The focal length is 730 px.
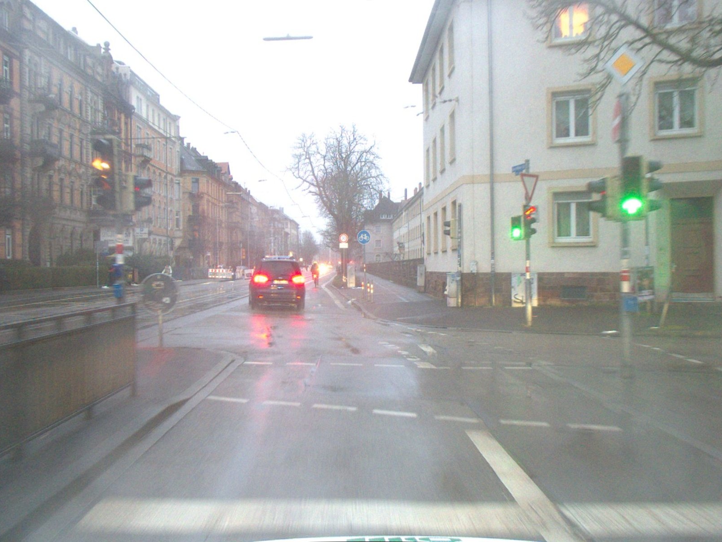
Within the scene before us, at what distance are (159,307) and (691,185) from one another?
16371 millimetres

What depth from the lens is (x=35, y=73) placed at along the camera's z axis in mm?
4990

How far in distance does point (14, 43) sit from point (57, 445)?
2932 millimetres

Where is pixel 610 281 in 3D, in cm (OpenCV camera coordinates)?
(766, 31, 2231)

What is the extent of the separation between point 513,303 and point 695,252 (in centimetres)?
561

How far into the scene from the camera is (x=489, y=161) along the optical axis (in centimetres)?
2360

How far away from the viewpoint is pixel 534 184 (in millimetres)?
18890

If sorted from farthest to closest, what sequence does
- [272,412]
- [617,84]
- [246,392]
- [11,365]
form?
1. [617,84]
2. [246,392]
3. [272,412]
4. [11,365]

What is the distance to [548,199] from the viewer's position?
75.5 feet

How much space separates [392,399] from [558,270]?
606 inches

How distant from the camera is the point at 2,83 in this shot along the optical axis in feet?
16.3

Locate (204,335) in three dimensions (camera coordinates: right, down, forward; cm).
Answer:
(-338, 133, 1573)

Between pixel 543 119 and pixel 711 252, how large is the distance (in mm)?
6366

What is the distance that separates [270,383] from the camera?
9753 millimetres

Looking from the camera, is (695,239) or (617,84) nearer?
(617,84)

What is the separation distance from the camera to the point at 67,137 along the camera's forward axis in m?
58.3

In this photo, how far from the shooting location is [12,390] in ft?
16.7

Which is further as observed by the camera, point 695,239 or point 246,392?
point 695,239

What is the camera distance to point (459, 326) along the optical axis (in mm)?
19669

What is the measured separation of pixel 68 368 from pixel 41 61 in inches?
98.6

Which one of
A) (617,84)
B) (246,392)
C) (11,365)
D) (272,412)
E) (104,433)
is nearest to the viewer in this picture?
(11,365)

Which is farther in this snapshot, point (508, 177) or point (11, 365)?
point (508, 177)

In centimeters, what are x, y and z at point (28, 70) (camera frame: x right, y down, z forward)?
(-227, -131, 499)
